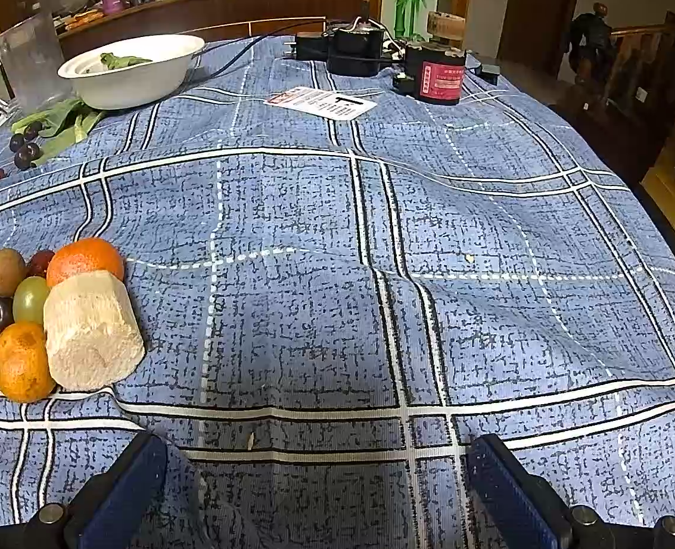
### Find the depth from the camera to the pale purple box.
I'd need a view that shows the pale purple box, and this one doesn't.

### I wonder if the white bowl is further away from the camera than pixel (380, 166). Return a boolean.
True

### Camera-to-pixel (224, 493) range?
Pixel (224, 493) sits 3.7 inches from the camera.

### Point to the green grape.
(31, 300)

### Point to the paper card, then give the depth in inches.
(320, 101), 11.5 inches

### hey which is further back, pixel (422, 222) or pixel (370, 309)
Of pixel (422, 222) and pixel (370, 309), the camera is farther from pixel (422, 222).

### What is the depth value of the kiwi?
Looking through the camera, the kiwi is about 4.5 inches away.

